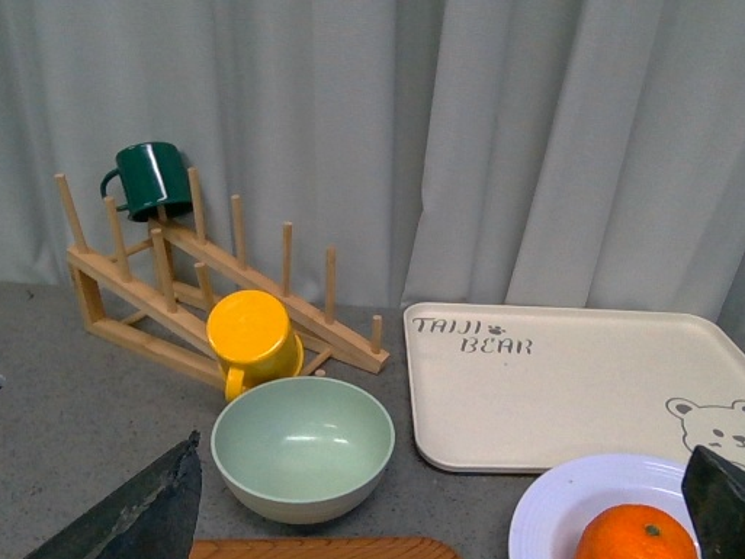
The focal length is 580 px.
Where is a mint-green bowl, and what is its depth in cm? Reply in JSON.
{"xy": [302, 446], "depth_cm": 49.0}
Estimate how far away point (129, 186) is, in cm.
62.5
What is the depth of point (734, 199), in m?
0.647
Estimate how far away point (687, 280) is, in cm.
70.8
